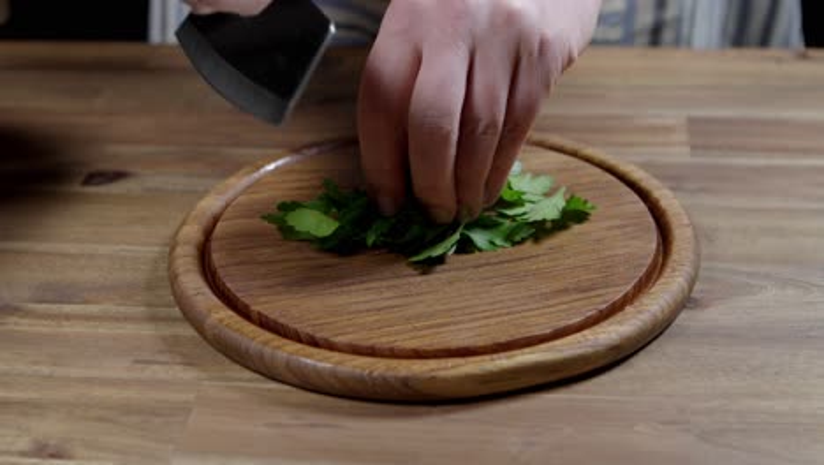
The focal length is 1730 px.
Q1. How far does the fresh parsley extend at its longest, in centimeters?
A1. about 16.7cm

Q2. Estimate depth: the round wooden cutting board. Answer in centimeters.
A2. about 82.6cm

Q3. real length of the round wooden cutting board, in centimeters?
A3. about 25.0cm

